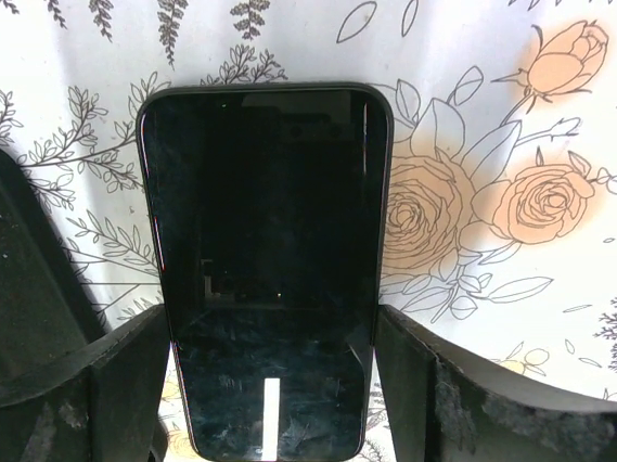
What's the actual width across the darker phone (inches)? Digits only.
2.8

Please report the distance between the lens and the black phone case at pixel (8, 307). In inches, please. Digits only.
6.3

